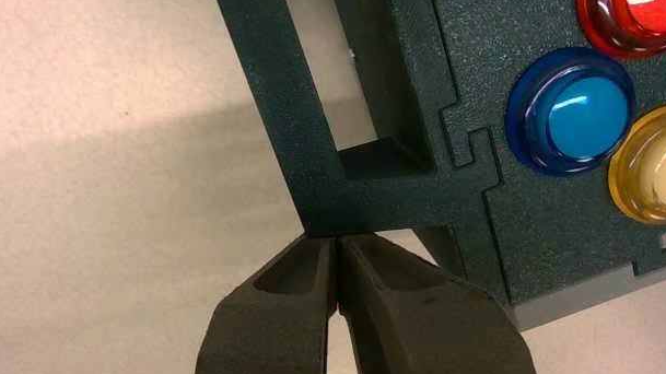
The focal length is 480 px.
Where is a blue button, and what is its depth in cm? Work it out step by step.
Pixel: (572, 113)
Edge pixels: (535, 170), (601, 54)
Size in pixels = √((601 - 535)² + (170 - 54)²) = 133 px
Physical size ≈ 3.2 cm
Distance = focal length × physical size / size in pixels = 480 × 3.2 / 133 = 11.5 cm
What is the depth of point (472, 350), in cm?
7.1
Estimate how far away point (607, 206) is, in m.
0.127
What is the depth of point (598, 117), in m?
0.113
